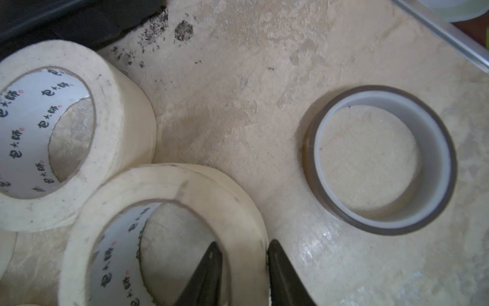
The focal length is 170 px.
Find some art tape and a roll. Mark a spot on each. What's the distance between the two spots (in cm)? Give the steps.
Art tape: pixel (396, 101), depth ≈ 11.7 cm
Roll: pixel (53, 73), depth ≈ 12.0 cm
Gap in the image plane ≈ 23.8 cm
Depth gap = 12.0 - 11.7 = 0.3 cm
Distance = sqrt(gap in the image plane^2 + depth gap^2) = sqrt(23.8^2 + 0.3^2) = 23.8 cm
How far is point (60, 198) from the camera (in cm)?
10.2
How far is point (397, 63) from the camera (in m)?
0.135
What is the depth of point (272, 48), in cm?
14.5
